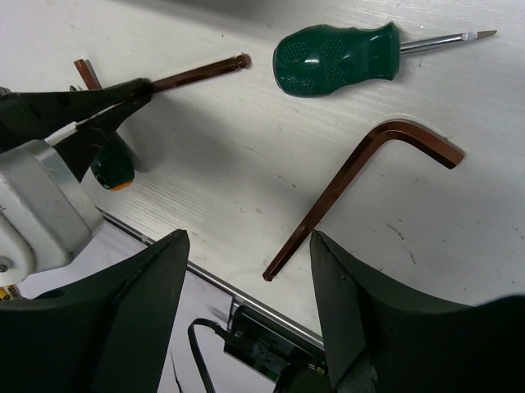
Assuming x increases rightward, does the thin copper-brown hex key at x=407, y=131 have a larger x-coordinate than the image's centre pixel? Yes.
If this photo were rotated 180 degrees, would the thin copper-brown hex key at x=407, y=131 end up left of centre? Yes.
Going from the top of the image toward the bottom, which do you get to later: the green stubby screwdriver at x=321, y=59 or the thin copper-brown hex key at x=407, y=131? The thin copper-brown hex key.
